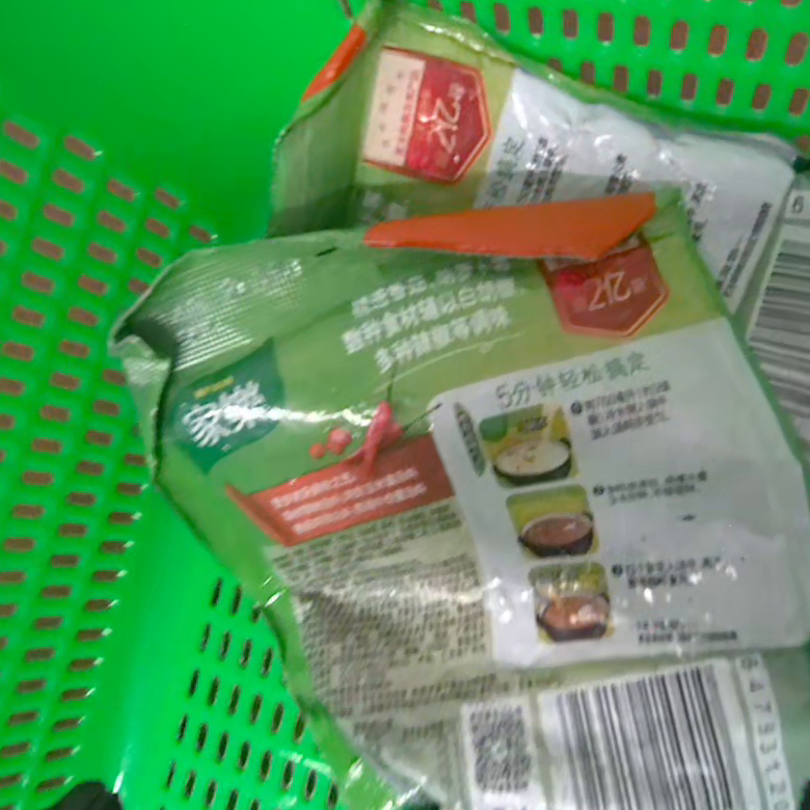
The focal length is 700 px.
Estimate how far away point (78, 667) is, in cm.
17.9
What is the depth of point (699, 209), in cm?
13.9
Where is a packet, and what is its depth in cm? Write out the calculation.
Position in the image: (476, 458)
Edge pixels: (246, 583), (806, 488)
Apparent size = √((806 - 246)² + (583 - 488)²) = 568 px
Physical size ≈ 11.1 cm
Distance from the camera = focal length × physical size / apparent size = 700 × 11.1 / 568 = 13.7 cm
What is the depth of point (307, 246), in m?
0.135
